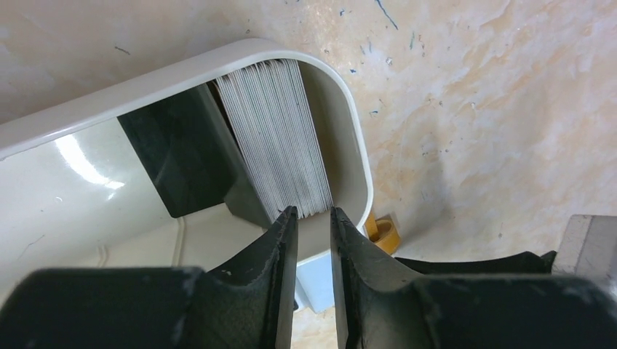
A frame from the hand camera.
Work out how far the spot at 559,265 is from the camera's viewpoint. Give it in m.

0.149 metres

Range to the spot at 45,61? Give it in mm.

158 millimetres

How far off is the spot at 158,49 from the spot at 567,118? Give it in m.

0.327 metres

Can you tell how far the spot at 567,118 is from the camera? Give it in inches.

10.8 inches

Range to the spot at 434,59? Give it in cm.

21.5 centimetres

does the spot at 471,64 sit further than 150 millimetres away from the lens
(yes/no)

Yes

